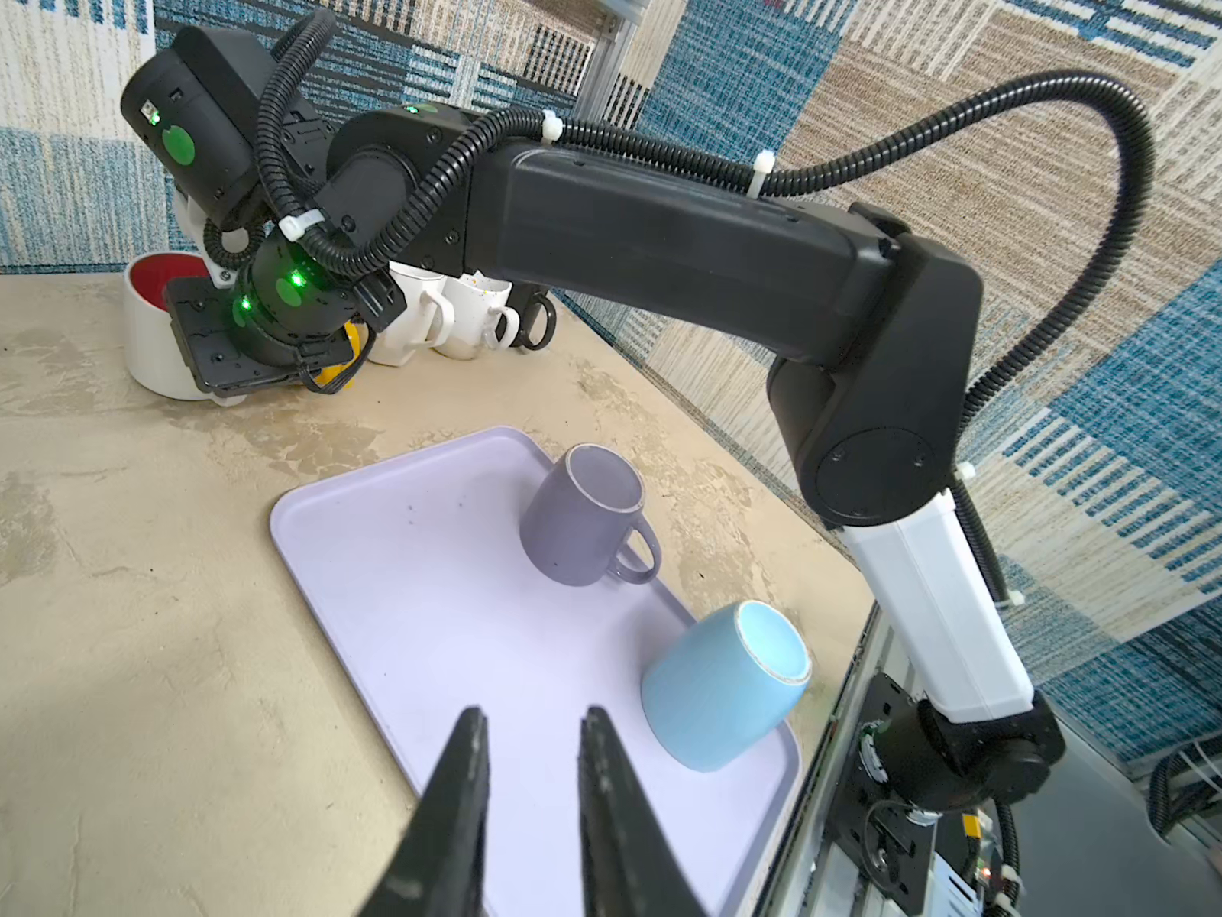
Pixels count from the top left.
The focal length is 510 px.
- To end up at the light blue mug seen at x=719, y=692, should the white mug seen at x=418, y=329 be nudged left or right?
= right
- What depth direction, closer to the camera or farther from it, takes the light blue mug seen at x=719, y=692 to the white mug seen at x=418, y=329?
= farther
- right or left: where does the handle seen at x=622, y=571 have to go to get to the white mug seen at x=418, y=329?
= left
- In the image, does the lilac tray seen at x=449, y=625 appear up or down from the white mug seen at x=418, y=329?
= down
